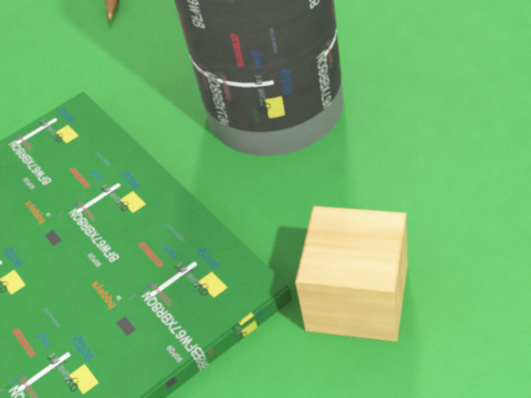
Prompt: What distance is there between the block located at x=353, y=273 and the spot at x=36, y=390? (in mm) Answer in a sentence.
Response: I get 119 millimetres.

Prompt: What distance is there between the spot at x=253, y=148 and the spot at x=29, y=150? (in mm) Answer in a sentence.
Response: I get 102 millimetres.

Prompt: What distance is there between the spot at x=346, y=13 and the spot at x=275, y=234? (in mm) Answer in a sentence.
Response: I get 142 millimetres.

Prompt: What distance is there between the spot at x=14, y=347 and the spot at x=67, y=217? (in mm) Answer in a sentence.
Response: I get 61 millimetres.

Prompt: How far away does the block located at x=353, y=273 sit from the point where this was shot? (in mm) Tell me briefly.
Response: 272 millimetres or so.

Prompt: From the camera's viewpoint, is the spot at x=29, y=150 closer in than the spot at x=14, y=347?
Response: nope

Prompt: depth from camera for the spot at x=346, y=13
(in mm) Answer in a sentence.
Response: The spot at x=346, y=13 sits about 414 millimetres away.

